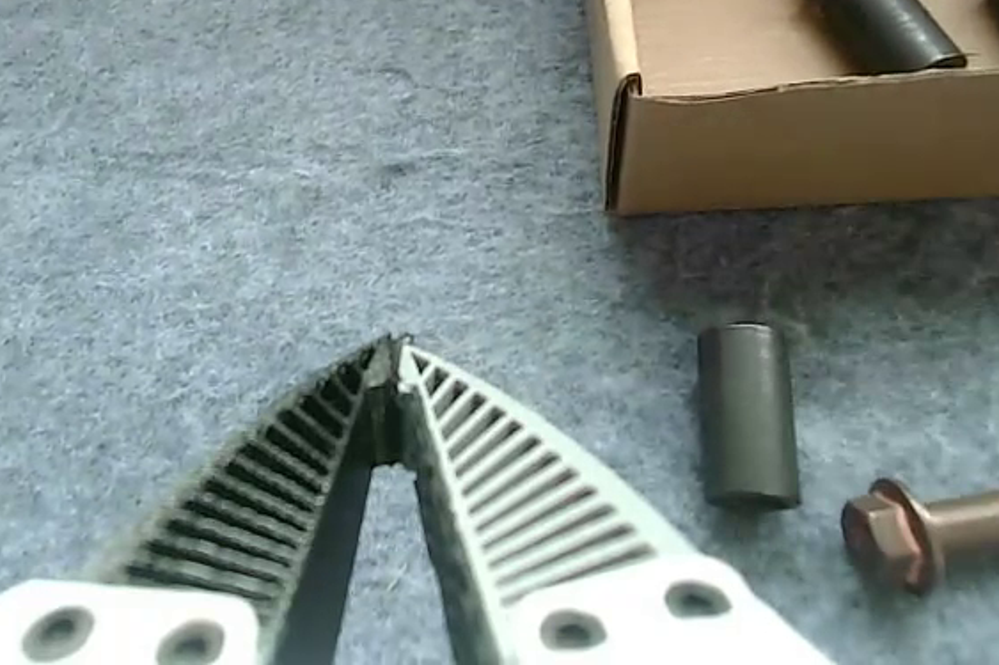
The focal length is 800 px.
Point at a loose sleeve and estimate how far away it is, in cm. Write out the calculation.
Location: (747, 415)
Endpoints: (739, 323), (752, 501)
Size in pixels = √((752 - 739)² + (501 - 323)²) = 178 px
Real size ≈ 3.5 cm
Distance = focal length · real size / size in pixels = 800 · 3.5 / 178 = 15.7 cm
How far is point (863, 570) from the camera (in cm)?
15.3
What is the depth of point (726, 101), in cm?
15.2
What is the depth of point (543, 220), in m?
0.200
